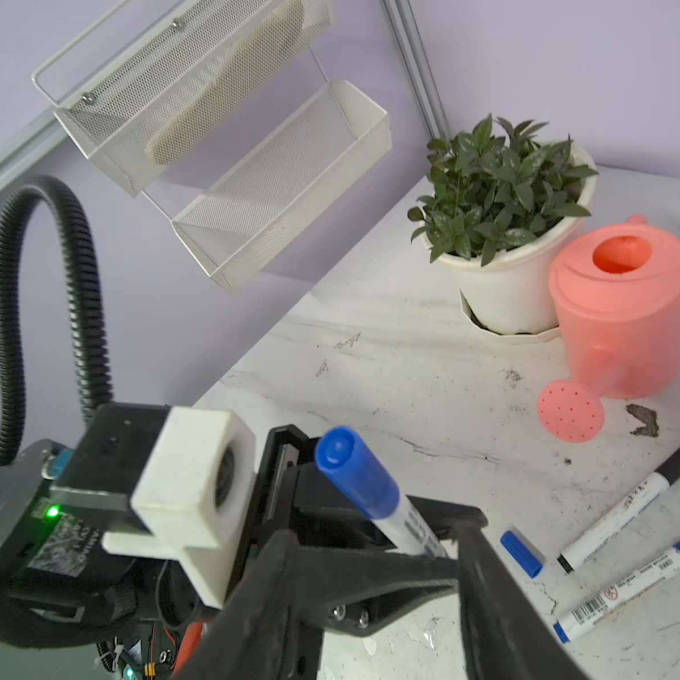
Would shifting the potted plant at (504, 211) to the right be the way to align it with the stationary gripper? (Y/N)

N

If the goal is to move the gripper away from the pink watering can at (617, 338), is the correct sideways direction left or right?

left

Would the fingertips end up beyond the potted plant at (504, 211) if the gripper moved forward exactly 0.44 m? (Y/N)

Y

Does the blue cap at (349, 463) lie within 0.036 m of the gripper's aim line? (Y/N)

Y

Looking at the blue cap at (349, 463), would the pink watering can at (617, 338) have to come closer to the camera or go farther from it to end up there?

closer

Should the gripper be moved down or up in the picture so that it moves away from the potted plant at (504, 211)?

down

